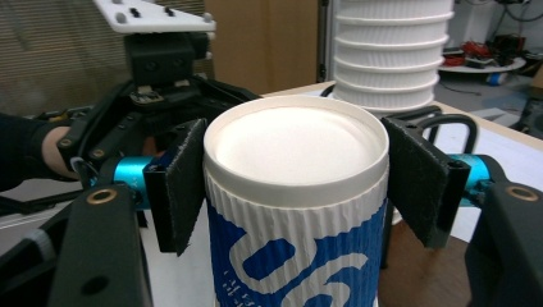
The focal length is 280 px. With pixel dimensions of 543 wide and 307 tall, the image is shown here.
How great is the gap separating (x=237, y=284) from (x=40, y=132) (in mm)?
271

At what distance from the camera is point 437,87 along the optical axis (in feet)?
7.962

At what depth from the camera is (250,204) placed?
7.5 cm

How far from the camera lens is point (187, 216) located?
0.281 ft

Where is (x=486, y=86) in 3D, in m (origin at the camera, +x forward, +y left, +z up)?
(2.385, -1.854, 0.578)

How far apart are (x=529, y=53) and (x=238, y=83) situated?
275.7 centimetres

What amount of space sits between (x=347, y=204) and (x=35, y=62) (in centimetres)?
270.3

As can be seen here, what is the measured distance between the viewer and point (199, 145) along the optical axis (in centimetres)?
9.4

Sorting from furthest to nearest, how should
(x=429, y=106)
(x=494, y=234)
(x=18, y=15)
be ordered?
(x=18, y=15), (x=429, y=106), (x=494, y=234)

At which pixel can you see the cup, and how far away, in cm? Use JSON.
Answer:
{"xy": [297, 211], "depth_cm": 7.3}

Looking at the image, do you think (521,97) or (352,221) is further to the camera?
(521,97)

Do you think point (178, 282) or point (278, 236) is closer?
point (278, 236)

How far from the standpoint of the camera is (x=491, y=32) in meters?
2.833

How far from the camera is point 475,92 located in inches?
89.32

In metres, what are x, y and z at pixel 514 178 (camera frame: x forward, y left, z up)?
(0.326, -0.286, -0.030)

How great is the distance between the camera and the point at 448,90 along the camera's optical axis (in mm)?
2366

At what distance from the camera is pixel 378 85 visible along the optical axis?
0.195 m
